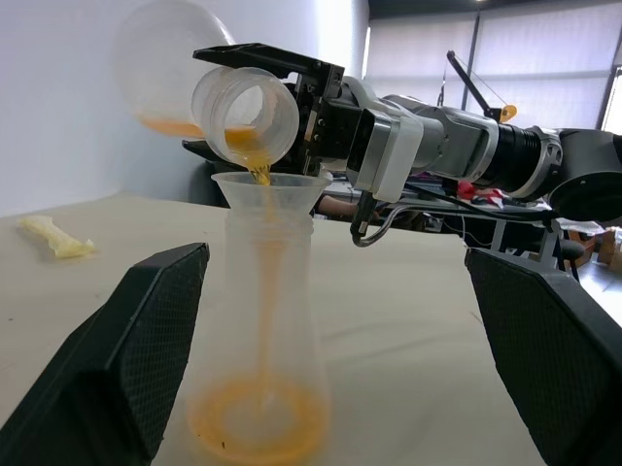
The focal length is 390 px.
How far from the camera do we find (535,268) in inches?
3.03

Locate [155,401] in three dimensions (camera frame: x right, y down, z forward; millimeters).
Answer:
(-27, 30, 68)

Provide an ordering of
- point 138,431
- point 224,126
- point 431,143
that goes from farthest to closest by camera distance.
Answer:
point 431,143, point 224,126, point 138,431

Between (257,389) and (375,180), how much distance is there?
0.489 feet

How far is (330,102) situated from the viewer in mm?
211

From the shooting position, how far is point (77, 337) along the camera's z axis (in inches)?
2.43

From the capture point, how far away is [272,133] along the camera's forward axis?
0.193 m

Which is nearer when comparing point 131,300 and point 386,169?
point 131,300

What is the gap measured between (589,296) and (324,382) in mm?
212

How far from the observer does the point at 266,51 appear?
8.05 inches

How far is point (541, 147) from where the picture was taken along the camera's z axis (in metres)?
0.297

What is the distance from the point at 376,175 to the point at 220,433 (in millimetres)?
167

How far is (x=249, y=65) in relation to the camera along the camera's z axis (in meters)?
0.205

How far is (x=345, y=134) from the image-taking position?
219 mm

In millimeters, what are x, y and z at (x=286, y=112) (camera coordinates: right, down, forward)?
(-12, -61, 191)

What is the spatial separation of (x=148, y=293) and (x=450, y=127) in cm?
26.8

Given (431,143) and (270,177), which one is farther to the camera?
(431,143)
